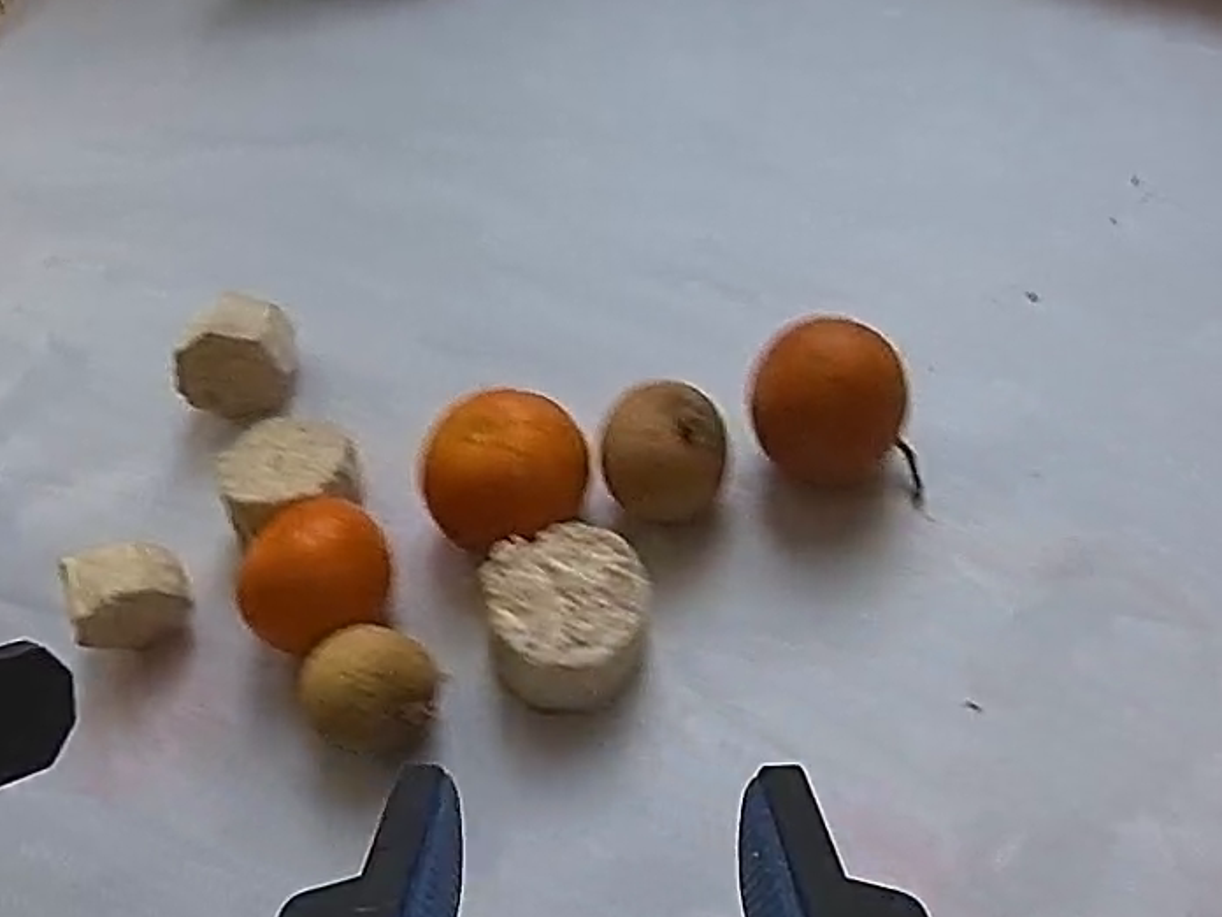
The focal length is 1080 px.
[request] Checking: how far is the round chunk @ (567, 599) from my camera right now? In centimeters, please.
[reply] 19.0 cm.
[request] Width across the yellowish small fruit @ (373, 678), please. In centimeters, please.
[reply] 2.5 cm.
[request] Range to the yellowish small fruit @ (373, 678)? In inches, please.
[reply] 7.3 in.
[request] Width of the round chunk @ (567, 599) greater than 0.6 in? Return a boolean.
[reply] True
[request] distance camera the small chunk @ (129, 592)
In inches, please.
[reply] 8.1 in.
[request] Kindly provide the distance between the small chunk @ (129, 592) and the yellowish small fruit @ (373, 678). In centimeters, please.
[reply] 6.0 cm.
